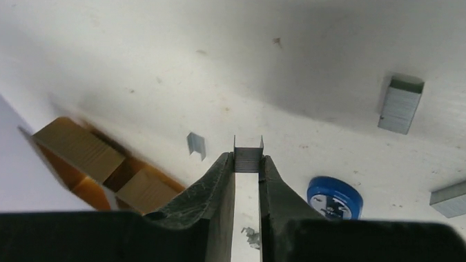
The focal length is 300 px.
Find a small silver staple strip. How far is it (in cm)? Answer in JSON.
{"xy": [248, 153], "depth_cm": 14.1}
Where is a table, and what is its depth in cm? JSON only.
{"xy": [326, 47], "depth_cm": 12.8}
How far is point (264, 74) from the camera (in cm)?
15.7
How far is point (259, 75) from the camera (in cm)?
15.9
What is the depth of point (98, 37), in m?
0.208
